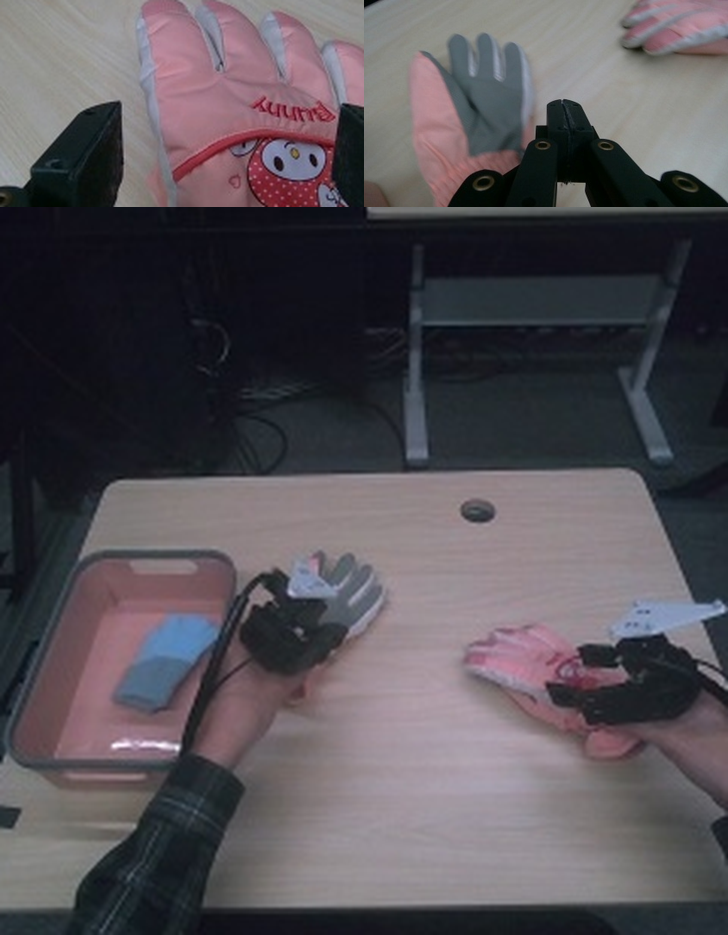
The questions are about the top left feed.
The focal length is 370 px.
Operator: So is the point at [82, 189] further from the camera than 10 cm, would you say?
Robot: Nope
Operator: How much depth separates the point at [85, 201] from the cartoon glove at pixel [247, 151]? Reply in plain English.
Robot: The cartoon glove at pixel [247, 151] sits 4.5 cm further back.
Operator: depth from camera for the point at [48, 167]
Reply in plain English.
Robot: Estimated at 6.7 cm.
Operator: Give me the depth of the point at [112, 36]. Reply in plain English.
Robot: 22.2 cm or so.
Operator: The point at [261, 94] — depth? Reply in plain English.
Robot: Roughly 12.8 cm.
Operator: What's the camera's distance to the point at [283, 201]? Reply in plain English.
Robot: Maybe 11.1 cm.
Operator: Distance between the point at [48, 167] and the cartoon glove at pixel [247, 151] please
Reply in plain English.
Robot: They're about 6.6 cm apart.
